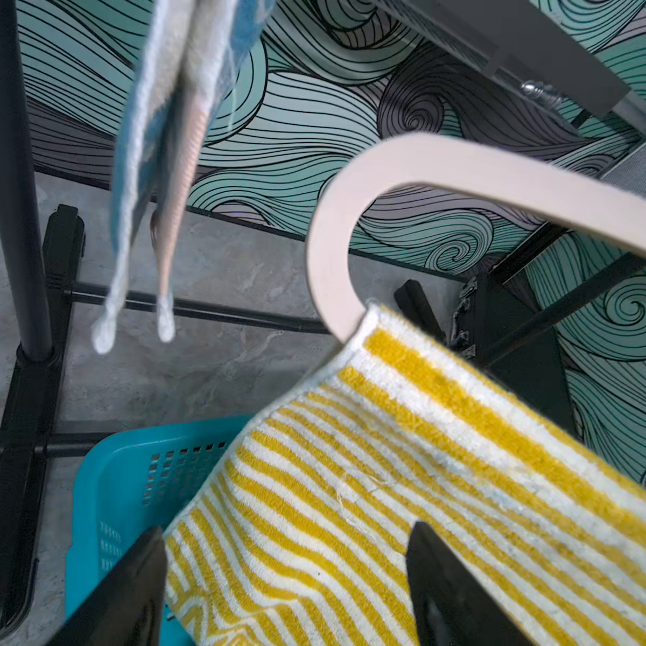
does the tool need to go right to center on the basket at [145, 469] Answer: nope
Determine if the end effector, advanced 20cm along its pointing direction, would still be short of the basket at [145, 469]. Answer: nope
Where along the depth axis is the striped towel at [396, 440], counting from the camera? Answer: 15.1cm
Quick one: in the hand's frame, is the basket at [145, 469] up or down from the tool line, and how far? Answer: down 12.5cm
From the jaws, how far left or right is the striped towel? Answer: right 4.6cm
